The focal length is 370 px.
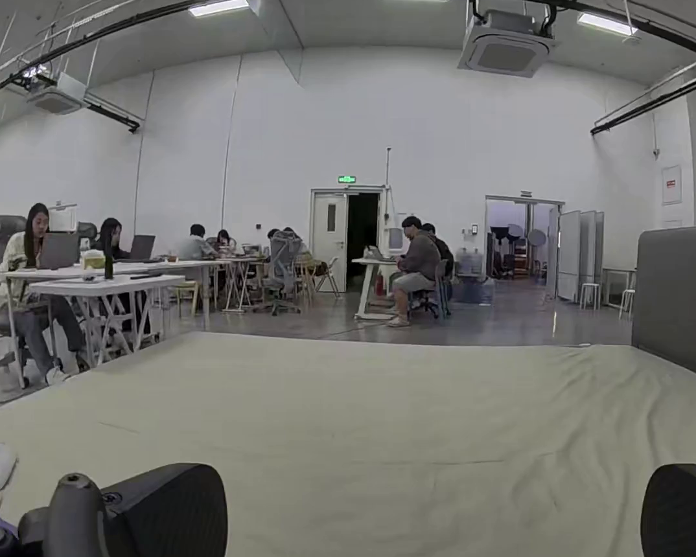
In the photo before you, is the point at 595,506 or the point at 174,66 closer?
the point at 595,506

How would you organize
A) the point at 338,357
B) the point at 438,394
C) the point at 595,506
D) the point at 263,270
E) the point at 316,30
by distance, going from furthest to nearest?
1. the point at 316,30
2. the point at 263,270
3. the point at 338,357
4. the point at 438,394
5. the point at 595,506

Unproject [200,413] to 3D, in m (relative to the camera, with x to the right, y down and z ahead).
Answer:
(-0.355, 0.306, 0.795)

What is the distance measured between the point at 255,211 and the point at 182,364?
665.0 cm

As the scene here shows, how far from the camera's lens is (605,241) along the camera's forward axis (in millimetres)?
6475

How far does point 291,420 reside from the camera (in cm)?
78.1

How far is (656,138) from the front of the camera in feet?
19.718

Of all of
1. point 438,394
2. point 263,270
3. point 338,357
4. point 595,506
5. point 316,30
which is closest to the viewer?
point 595,506

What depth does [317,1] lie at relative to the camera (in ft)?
18.078

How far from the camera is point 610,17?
2.752m

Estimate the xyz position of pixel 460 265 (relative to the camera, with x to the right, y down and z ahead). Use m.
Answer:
(2.054, -0.239, 6.554)

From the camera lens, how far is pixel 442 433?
69.7 cm

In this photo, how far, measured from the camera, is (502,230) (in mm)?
7340

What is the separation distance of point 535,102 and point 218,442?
823.7 centimetres

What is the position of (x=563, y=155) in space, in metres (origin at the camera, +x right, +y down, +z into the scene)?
(4.394, -2.655, 6.529)

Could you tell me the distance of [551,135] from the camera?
6.535 m

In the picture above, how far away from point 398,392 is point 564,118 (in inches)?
314.19

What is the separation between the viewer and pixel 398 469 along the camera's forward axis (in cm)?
57.7

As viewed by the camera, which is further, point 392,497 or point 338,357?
point 338,357

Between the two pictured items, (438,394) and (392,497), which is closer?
(392,497)

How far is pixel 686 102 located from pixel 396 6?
627.6cm

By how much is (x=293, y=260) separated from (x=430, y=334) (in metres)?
2.071

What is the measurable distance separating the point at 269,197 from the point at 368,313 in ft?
12.798
